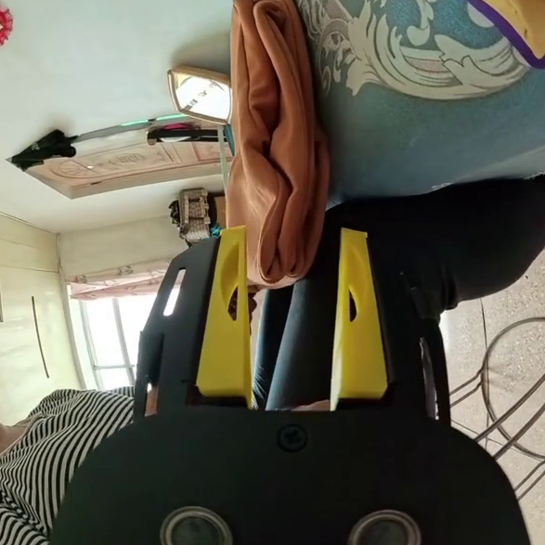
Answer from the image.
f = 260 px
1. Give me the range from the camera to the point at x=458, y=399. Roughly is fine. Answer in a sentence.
Measured from the camera, the point at x=458, y=399 is 825 mm away.
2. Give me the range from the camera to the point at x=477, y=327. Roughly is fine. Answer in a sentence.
Measured from the camera, the point at x=477, y=327 is 729 mm away.
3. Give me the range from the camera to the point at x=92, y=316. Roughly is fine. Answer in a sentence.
Measured from the camera, the point at x=92, y=316 is 4006 mm away.
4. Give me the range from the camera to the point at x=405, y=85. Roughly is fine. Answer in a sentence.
Measured from the camera, the point at x=405, y=85 is 123 mm away.
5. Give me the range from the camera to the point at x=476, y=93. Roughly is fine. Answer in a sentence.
Measured from the camera, the point at x=476, y=93 is 88 mm away.
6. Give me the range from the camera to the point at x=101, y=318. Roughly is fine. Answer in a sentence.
Measured from the camera, the point at x=101, y=318 is 4026 mm away.
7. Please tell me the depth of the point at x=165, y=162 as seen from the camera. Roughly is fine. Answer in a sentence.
The z-distance from the camera to the point at x=165, y=162 is 2424 mm.
